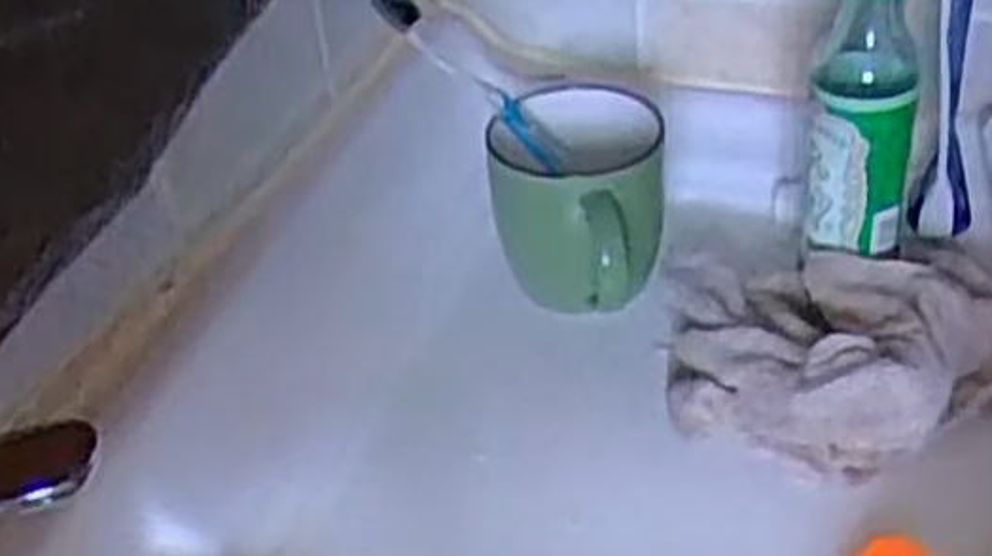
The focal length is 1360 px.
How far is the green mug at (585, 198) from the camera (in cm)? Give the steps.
Edge pixels: (573, 82), (573, 315)
Physical size ≈ 11.5 cm
Size in the image = 315 − 82 = 233 px
Depth = focal length × physical size / size in the image = 1360 × 11.5 / 233 = 67.1 cm
